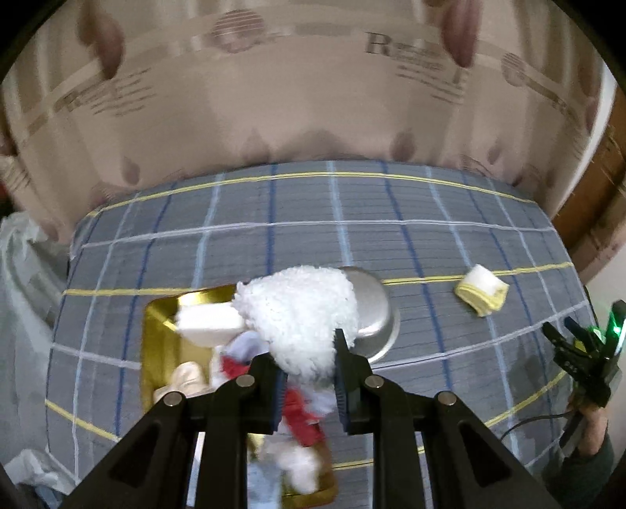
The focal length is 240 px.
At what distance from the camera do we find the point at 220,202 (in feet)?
1.254

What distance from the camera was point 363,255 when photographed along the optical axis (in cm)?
33.1

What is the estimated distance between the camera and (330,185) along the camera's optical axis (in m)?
0.400

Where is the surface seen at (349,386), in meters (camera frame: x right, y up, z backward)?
(0.014, -0.039, -0.072)

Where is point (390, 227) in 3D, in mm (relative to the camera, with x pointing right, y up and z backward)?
(129, 67, -360)

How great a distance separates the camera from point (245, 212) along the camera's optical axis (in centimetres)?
37.0

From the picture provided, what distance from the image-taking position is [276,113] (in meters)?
0.332

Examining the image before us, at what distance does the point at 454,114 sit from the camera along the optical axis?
1.067ft

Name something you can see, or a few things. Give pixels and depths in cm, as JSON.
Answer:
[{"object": "upturned steel bowl", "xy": [371, 309], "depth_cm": 24.5}, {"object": "shiny gold tray", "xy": [164, 336], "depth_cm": 25.2}, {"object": "fluffy white ball", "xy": [301, 317], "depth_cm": 10.5}]

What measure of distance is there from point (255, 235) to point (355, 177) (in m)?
0.210

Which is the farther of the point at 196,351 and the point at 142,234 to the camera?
the point at 142,234

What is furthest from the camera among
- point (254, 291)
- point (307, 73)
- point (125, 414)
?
point (307, 73)

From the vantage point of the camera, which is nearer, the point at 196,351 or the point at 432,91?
the point at 196,351

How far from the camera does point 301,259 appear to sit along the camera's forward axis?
1.067 ft

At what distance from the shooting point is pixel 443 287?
303 millimetres

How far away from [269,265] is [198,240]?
0.124 m

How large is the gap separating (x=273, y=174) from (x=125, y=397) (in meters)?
0.428

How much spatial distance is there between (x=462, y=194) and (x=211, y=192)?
504 millimetres
